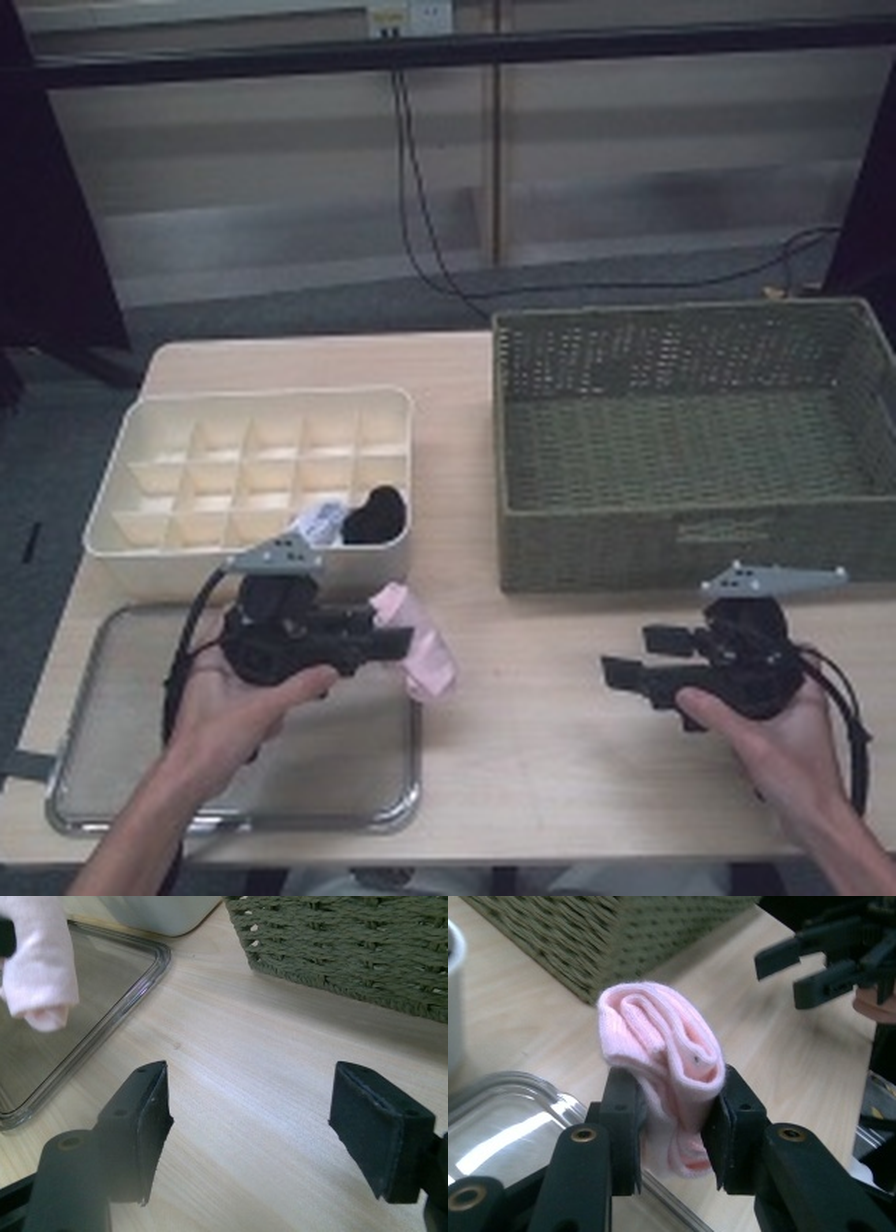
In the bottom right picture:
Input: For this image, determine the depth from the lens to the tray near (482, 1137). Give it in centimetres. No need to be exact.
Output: 15 cm
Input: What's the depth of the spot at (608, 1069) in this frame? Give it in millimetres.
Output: 208 mm
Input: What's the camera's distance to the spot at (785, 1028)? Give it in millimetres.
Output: 327 mm
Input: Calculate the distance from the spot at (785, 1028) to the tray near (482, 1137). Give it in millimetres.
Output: 286 mm
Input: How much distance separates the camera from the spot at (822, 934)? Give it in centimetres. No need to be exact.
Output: 26 cm
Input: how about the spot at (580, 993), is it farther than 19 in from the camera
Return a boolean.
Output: false
